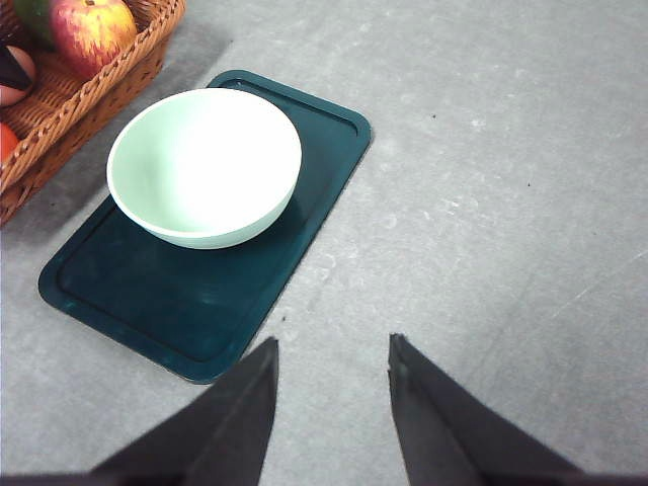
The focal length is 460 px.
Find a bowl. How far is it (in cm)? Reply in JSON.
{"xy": [204, 167], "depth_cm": 37.6}
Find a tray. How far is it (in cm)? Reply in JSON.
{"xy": [185, 308], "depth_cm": 33.1}
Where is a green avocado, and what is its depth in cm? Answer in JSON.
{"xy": [36, 14], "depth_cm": 40.3}
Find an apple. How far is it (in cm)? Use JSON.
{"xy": [91, 29], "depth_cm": 37.5}
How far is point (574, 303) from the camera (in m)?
0.34
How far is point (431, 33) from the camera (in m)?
0.49
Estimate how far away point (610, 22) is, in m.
0.51
